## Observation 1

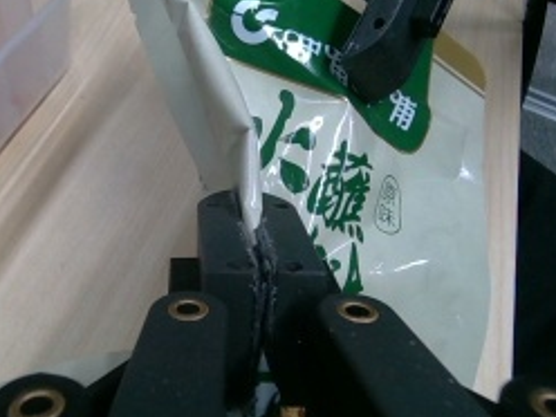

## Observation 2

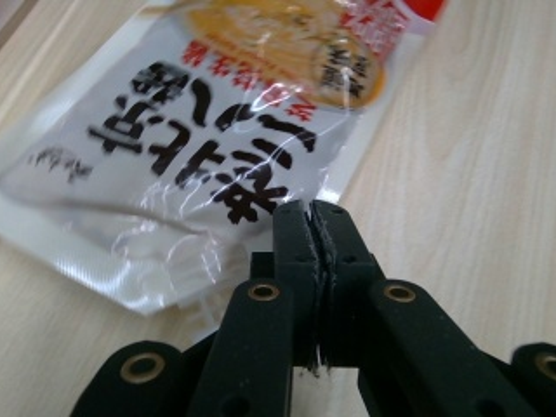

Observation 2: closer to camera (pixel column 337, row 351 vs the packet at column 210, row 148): Pixel column 337, row 351.
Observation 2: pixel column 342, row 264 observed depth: 7.2 centimeters.
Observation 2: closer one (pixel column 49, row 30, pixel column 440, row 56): Pixel column 49, row 30.
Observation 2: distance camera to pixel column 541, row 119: 15.2 centimeters.
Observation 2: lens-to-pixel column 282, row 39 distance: 12.3 centimeters.
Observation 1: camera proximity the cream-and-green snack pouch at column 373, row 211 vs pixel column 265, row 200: Pixel column 265, row 200.
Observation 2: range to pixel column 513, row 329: 12.4 centimeters.
